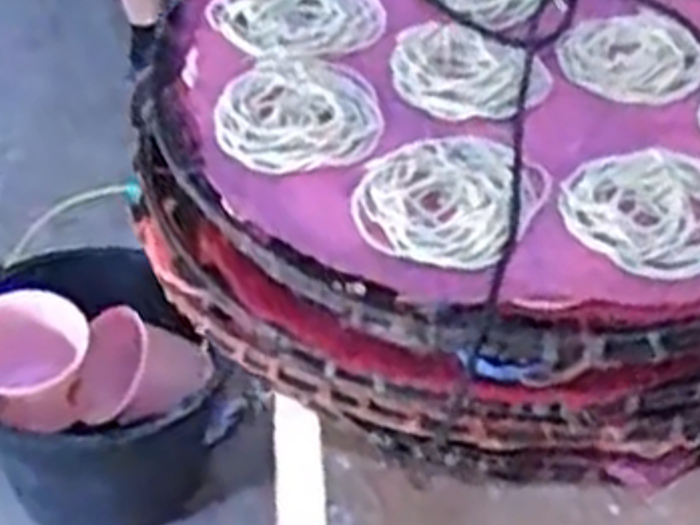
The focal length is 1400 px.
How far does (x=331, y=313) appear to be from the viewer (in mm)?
571

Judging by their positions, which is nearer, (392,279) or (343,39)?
(392,279)

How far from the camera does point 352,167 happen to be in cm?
58.9

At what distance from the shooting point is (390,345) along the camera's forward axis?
1.833 feet

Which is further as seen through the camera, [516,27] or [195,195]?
[516,27]

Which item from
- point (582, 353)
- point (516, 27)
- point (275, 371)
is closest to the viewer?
point (582, 353)

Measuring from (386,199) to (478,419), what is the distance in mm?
98

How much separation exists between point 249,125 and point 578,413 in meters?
0.188

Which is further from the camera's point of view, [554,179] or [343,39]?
[343,39]

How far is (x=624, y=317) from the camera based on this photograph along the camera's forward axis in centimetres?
53.8

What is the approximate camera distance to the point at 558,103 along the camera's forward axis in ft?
2.050

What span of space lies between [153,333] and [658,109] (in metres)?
1.226

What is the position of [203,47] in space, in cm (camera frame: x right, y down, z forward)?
(-6.7, -10.1, 67.0)

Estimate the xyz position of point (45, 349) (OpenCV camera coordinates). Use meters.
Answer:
(-0.353, 0.103, 1.682)

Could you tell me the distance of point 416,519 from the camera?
1.963 ft

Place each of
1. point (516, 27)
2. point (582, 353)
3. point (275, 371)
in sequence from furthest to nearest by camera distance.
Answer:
point (516, 27)
point (275, 371)
point (582, 353)

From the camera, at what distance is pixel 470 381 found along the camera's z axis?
55.0cm

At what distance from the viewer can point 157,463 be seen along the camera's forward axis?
1699 mm

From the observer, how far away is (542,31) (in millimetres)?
672

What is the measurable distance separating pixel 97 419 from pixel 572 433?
1158 mm

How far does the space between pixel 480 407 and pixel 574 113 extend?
0.481 ft

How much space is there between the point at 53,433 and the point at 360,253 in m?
1.137

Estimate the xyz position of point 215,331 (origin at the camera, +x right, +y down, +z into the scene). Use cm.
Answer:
(-5.9, 3.1, 63.6)
